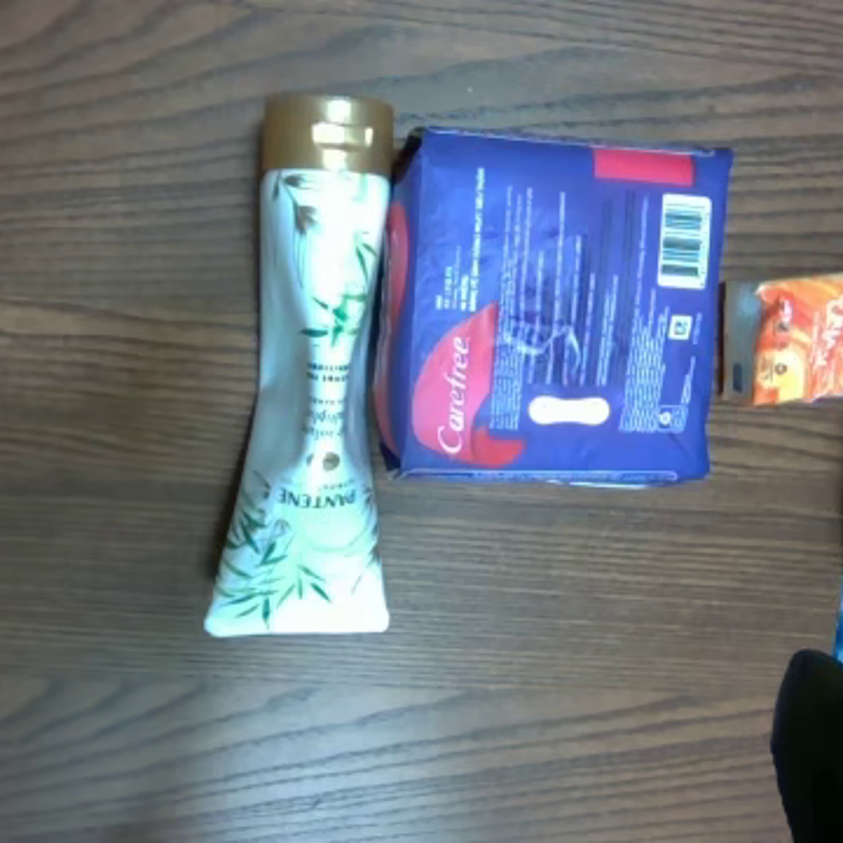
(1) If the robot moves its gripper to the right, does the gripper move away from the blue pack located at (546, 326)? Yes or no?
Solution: no
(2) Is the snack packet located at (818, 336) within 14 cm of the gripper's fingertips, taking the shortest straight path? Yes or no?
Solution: no
